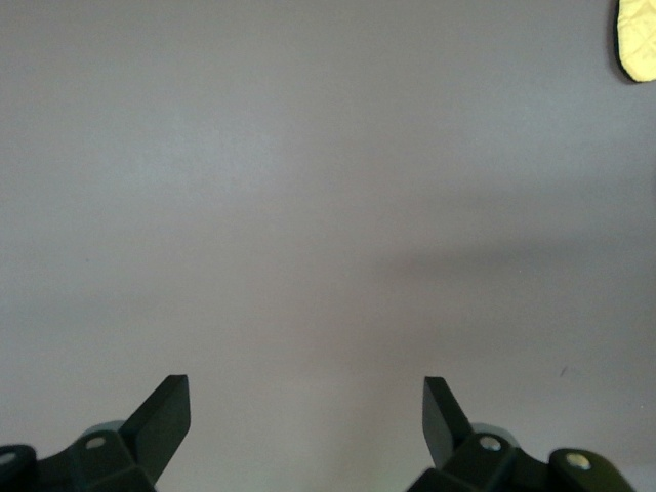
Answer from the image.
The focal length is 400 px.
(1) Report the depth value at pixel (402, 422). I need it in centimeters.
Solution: Maybe 63.9 centimeters.
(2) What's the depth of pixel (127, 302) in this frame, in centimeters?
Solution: It's about 61.3 centimeters away.
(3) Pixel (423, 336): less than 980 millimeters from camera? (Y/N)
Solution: Y
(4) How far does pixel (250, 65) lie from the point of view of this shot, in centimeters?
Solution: Pixel (250, 65) sits about 54.1 centimeters away.
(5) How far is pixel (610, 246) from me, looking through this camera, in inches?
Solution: Roughly 22.6 inches.
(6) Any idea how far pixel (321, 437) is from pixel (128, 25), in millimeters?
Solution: My estimate is 675 millimeters.
